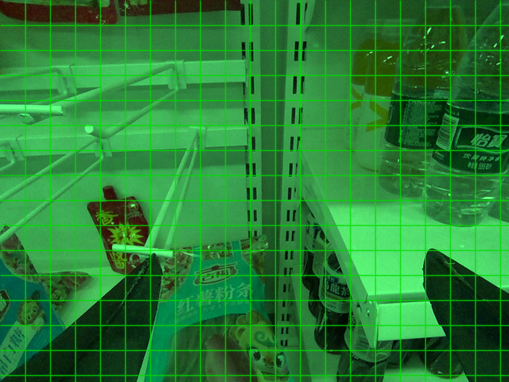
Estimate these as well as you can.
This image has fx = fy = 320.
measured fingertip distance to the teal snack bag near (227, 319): 39.1 cm
